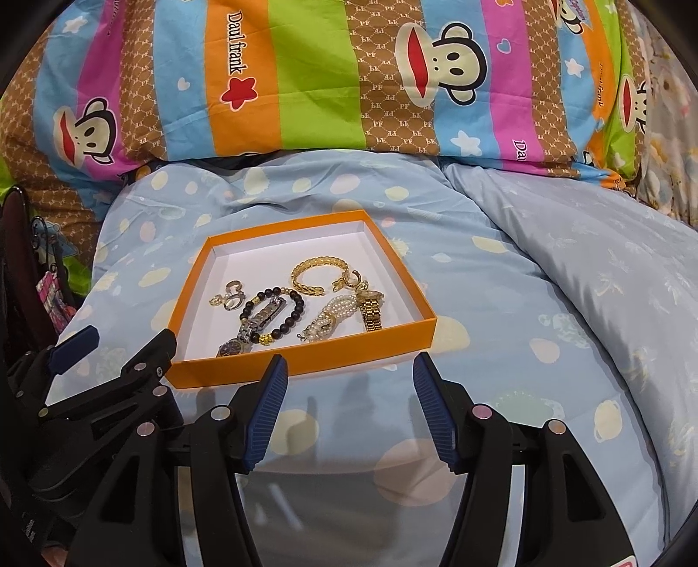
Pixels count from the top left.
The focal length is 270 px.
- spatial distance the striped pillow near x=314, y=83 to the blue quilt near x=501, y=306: 18.2 in.
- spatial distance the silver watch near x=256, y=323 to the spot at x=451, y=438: 7.3 in.
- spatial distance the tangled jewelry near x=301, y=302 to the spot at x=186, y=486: 6.9 in.
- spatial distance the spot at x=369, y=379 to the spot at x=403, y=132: 18.1 in.
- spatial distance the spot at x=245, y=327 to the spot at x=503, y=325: 8.6 in.
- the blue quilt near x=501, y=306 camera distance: 8.7 in.
